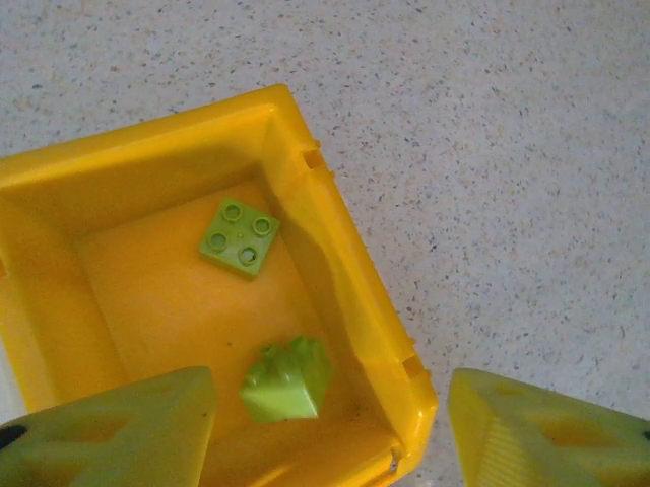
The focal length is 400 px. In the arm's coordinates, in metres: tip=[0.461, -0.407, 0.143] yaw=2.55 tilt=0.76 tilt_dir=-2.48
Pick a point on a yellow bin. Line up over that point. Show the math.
Yellow bin: at (114, 301)
Going straight down, the gripper lands at: (274, 365)
Gap right in the picture ~ -0.076 m
Gap up in the picture ~ 0.029 m
Picture right, in the arm's axes = (cos(yaw), sin(yaw)) = (cos(2.55), sin(2.55)) = (-0.830, 0.558)
Picture up, in the arm's axes = (-sin(yaw), cos(yaw)) = (-0.558, -0.830)
Move = gap right * picture right + gap up * picture up = -0.076 * (-0.830, 0.558) + 0.029 * (-0.558, -0.830) = (0.047, -0.066) m
Goal = tip + move = (0.461, -0.407) + (0.047, -0.066) = (0.508, -0.473) m
Length of the move = sqrt(0.047**2 + (-0.066)**2) = 0.081 m
Lined up to begin with (within 0.02 m)? 0.081 >= 0.02, so no
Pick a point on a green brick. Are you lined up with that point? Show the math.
Green brick: at (240, 233)
Going straight down, the gripper lands at: (274, 365)
Gap right in the picture ~ -0.018 m
Gap up in the picture ~ 0.063 m
Picture right, in the arm's axes = (cos(yaw), sin(yaw)) = (cos(2.55), sin(2.55)) = (-0.830, 0.558)
Picture up, in the arm's axes = (-sin(yaw), cos(yaw)) = (-0.558, -0.830)
Move = gap right * picture right + gap up * picture up = -0.018 * (-0.830, 0.558) + 0.063 * (-0.558, -0.830) = (-0.020, -0.062) m
Goal = tip + move = (0.461, -0.407) + (-0.020, -0.062) = (0.441, -0.469) m
Length of the move = sqrt((-0.020)**2 + (-0.062)**2) = 0.065 m
Lined up (within 0.02 m)? 0.065 >= 0.02, so no
